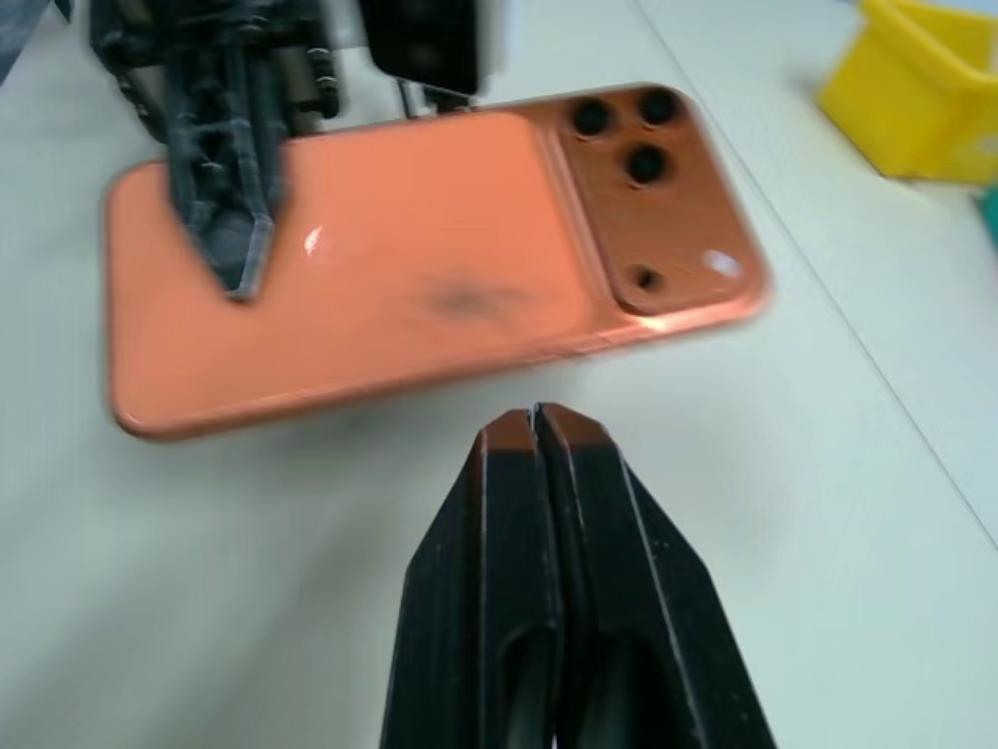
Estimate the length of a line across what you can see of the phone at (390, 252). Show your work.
Real size ≈ 14.4 cm
Edge pixels: (108, 312), (723, 183)
Size in the image = √((723 − 108)² + (312 − 183)²) = 628 px
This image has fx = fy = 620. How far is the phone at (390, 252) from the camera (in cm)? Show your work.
Depth = focal length × real size / size in the image = 620 × 14.4 / 628 = 14.2 cm
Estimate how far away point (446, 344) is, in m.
0.127
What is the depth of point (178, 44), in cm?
14.9
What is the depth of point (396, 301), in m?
0.130
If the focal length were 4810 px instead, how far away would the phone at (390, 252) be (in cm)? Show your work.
Depth = focal length × real size / size in the image = 4810 × 14.4 / 628 = 110.3 cm
